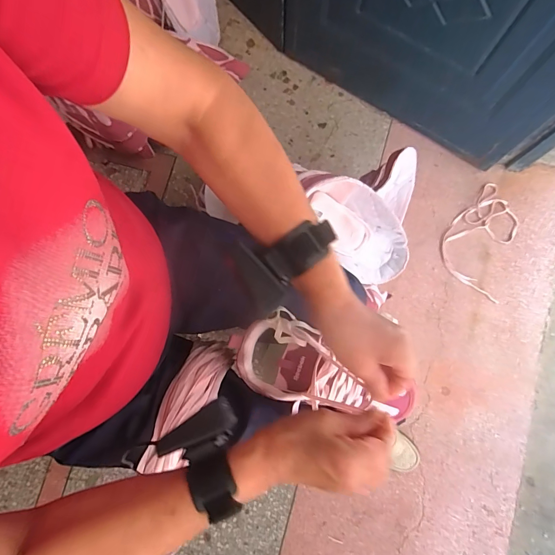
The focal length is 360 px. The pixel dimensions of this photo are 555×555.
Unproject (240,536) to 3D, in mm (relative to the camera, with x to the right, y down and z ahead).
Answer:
(-90, 621, 842)

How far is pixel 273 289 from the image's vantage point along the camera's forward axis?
1.034 ft

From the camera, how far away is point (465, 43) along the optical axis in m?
0.741

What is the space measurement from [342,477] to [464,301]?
81.1 cm

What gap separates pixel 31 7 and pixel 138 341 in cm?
27.5

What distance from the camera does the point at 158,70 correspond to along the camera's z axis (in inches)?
9.67

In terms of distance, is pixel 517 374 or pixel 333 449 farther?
pixel 517 374

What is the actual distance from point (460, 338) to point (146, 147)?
0.928m

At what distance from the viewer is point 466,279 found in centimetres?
96.2

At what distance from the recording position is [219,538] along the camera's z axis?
0.841 metres

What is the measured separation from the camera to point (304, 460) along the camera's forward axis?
0.287 m

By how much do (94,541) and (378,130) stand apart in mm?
1061

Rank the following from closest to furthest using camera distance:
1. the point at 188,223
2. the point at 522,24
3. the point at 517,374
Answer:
the point at 188,223 < the point at 522,24 < the point at 517,374

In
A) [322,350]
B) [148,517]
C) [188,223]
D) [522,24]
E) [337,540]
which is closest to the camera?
[148,517]

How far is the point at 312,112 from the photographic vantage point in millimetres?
1024

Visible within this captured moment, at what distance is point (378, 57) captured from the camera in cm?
87.4

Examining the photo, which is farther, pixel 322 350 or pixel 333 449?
pixel 322 350

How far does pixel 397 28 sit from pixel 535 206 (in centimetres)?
60.9

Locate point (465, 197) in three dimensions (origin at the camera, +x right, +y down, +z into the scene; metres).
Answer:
(0.505, -0.215, 0.998)

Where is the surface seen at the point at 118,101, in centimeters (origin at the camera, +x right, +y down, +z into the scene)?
(-10.6, -11.7, 24.2)

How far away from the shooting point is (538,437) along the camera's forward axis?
3.055ft

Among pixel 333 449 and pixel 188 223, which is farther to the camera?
pixel 188 223

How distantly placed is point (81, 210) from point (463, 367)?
3.157 feet
